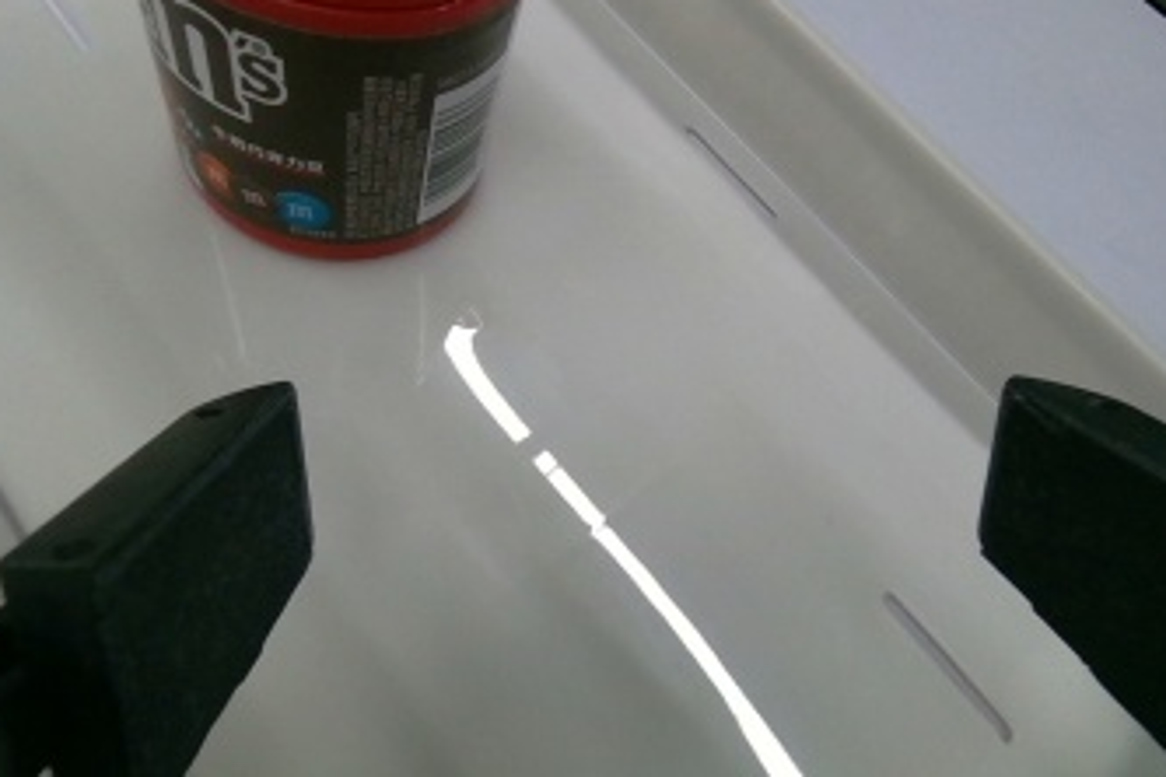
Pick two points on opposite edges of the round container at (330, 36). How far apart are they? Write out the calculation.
Actual size ≈ 5.7 cm
Opposite edges: (166, 98), (491, 98)
Size in the image = 491 - 166 = 325 px
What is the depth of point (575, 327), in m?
0.172
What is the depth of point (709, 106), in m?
0.218
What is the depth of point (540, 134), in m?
0.196
